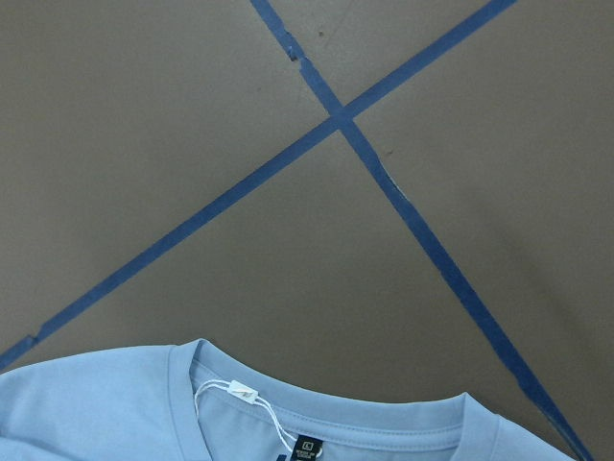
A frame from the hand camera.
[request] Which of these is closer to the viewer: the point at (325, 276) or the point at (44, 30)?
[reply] point at (325, 276)
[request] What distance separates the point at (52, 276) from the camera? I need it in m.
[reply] 0.318
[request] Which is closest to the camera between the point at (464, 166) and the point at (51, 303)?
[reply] point at (464, 166)
